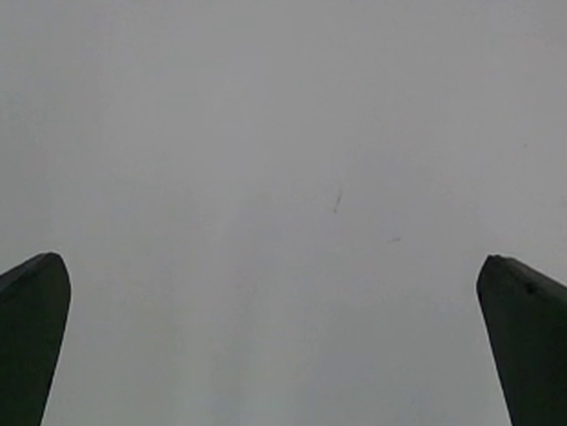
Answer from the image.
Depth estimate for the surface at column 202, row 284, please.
roughly 44.5 cm
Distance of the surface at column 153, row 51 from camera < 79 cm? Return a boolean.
true
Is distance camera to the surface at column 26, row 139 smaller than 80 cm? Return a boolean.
true
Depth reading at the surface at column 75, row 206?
roughly 45.3 cm
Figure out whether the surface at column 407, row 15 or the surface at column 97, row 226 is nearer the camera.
the surface at column 97, row 226
